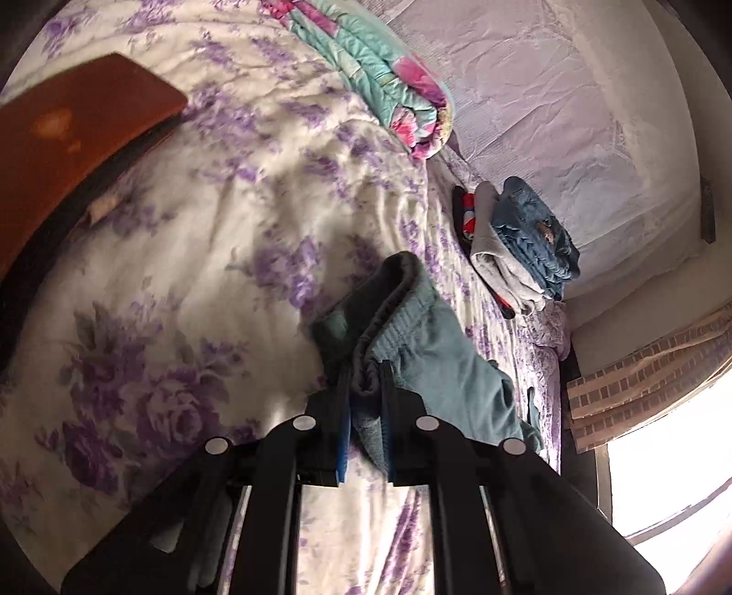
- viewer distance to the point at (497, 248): 42 cm
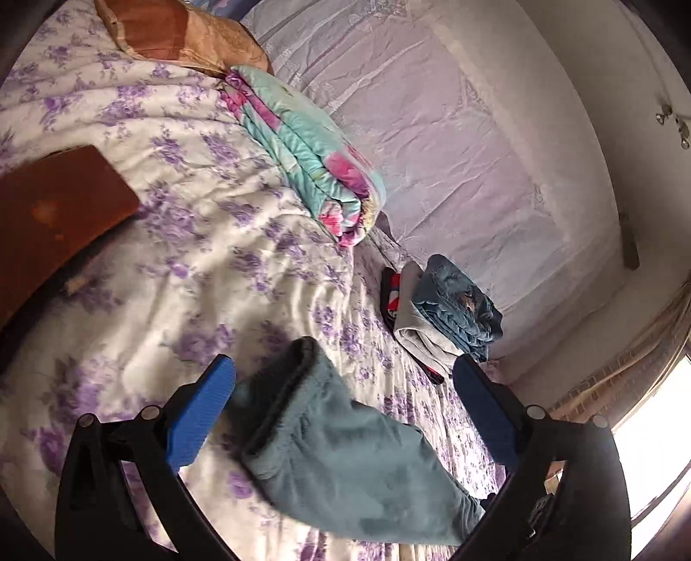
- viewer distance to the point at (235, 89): 39 cm
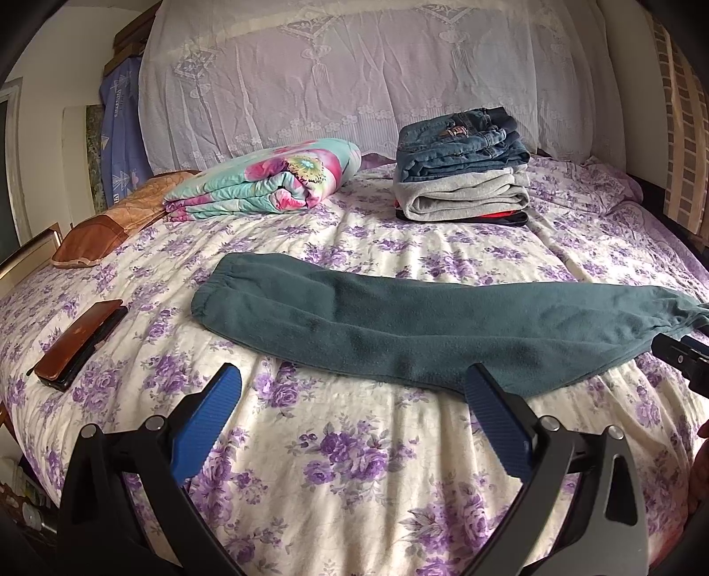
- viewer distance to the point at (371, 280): 26 cm
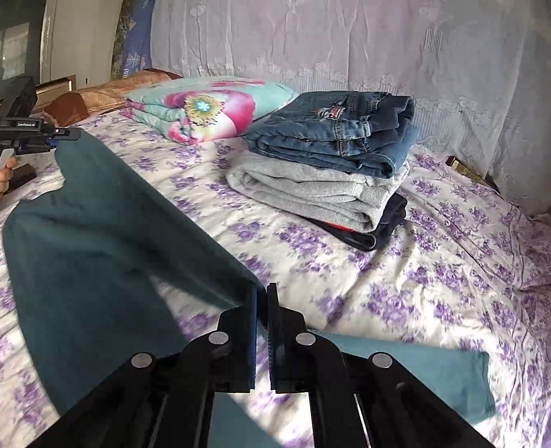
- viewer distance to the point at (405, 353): 22 cm
